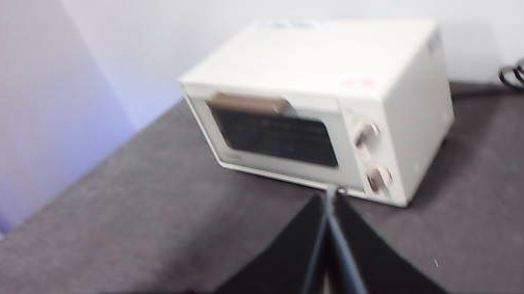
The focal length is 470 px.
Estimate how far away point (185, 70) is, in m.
1.292
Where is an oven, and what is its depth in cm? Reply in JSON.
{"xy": [321, 105], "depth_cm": 59.5}
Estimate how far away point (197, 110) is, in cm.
76.3
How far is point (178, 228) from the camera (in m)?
0.754
